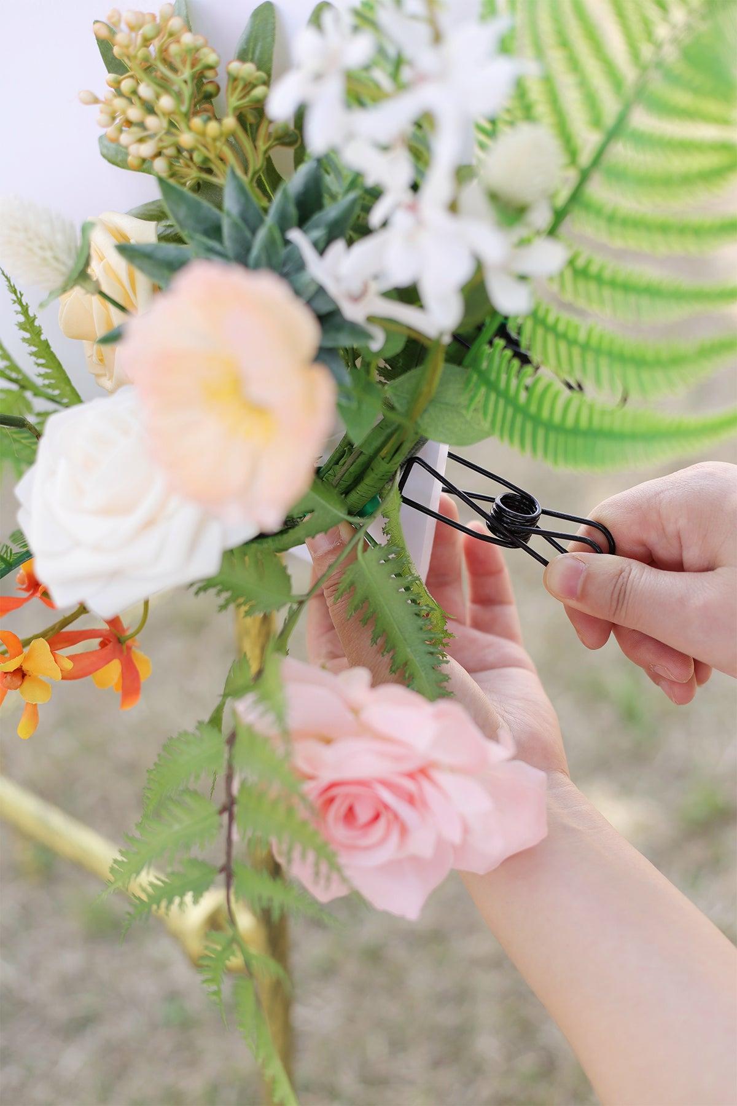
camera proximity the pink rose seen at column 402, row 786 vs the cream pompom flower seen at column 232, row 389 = cream pompom flower
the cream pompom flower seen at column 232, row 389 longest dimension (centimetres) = 7.7
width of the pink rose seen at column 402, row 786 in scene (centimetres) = 10.2
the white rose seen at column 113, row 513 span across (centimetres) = 6.3
